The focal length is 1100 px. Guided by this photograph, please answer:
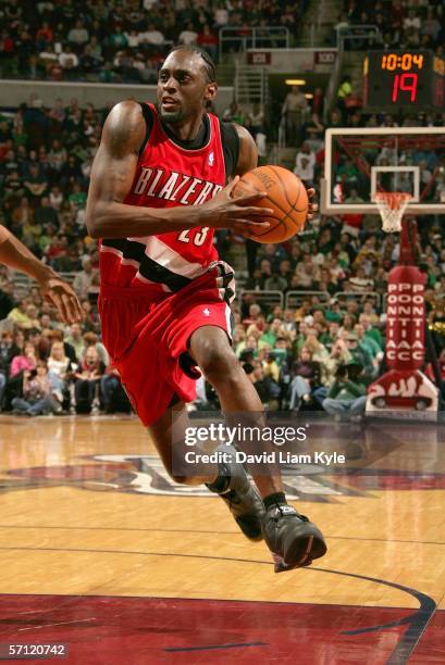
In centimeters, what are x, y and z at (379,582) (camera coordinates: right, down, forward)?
(77, 123, 540)

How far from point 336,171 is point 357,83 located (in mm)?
8698

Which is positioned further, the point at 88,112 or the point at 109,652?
the point at 88,112

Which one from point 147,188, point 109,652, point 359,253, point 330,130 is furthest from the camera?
point 359,253

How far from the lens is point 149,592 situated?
5.15 meters

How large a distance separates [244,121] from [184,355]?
18025 millimetres

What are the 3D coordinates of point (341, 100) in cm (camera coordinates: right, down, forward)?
(243, -477, 2255)

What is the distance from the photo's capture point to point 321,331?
1628 centimetres

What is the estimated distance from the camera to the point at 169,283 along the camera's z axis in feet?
16.3

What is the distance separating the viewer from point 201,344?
456cm

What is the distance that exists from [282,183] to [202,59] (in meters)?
0.70

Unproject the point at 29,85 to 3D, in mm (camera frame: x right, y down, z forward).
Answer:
(-4181, -5373, 23844)

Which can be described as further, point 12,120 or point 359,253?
point 12,120

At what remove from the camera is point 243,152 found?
5.34 m

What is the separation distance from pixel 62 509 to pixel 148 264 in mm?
3210

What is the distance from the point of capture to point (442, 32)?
23.2m

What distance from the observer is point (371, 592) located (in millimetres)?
5176

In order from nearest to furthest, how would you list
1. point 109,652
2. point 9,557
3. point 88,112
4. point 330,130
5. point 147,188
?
point 109,652
point 147,188
point 9,557
point 330,130
point 88,112

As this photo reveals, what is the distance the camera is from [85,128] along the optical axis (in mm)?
22953

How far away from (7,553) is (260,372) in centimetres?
943

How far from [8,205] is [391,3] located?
9.48m

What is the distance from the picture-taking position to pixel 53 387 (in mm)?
15992

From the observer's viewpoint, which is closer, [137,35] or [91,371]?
[91,371]
